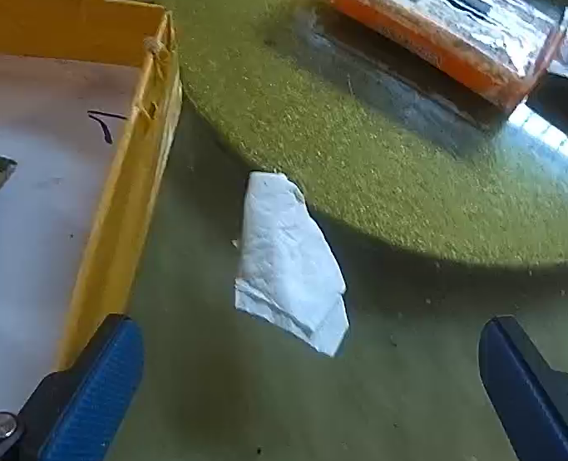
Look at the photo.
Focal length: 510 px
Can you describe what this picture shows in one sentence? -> A folded piece of white tissue or paper lies on a dull green surface between two dark blue gripper fingers, with a yellow-edged box on the left and a speckled green rounded platform holding an orange and white item above.
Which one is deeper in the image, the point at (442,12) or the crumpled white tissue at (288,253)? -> The point at (442,12)
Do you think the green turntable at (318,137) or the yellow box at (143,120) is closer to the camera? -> The yellow box
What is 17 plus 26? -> 17 plus 26 is 43.
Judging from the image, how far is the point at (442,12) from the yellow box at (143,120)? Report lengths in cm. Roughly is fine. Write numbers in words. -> Fourteen centimetres
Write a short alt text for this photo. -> Folded white paper on a green surface beside a yellow-edged box, seen from a gripper camera.
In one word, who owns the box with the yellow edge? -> Unknown
